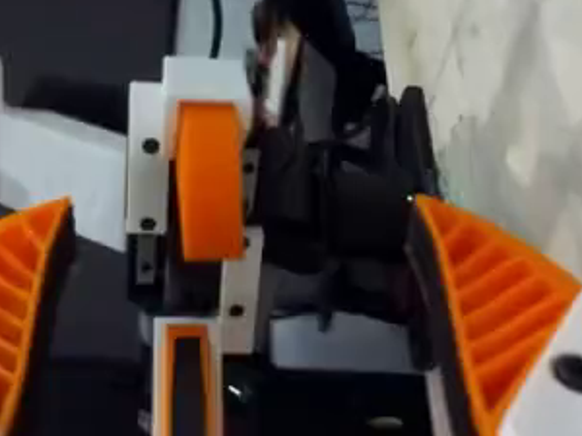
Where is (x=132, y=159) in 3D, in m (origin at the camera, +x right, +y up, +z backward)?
(-0.072, 0.026, -0.316)

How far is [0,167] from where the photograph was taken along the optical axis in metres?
0.38

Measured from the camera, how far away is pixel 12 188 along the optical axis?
37.7 centimetres

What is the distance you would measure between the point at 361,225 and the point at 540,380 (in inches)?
14.34

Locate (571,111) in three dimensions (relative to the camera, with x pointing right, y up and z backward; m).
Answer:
(0.126, 0.049, -0.333)

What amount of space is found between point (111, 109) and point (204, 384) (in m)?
0.17

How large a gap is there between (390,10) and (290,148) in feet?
0.87

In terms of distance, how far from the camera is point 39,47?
2.83m

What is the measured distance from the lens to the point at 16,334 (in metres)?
0.13

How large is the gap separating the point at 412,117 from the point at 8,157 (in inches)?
11.30

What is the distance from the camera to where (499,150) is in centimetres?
40.4

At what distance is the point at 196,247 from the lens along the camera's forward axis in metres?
0.25

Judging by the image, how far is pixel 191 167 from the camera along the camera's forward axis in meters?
0.25

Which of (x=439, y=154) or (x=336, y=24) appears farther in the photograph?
(x=336, y=24)

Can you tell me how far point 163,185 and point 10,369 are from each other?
0.21 meters

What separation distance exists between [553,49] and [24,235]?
0.931 feet

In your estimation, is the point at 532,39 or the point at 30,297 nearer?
the point at 30,297

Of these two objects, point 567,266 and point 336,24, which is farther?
point 336,24

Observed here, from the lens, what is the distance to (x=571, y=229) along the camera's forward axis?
1.081 ft

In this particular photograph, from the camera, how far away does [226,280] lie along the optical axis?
0.35m

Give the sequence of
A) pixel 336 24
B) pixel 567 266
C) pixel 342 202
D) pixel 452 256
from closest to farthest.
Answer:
pixel 452 256, pixel 567 266, pixel 342 202, pixel 336 24

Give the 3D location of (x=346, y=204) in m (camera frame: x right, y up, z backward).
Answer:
(0.036, 0.009, -0.479)

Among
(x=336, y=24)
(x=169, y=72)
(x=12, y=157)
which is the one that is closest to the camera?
(x=169, y=72)
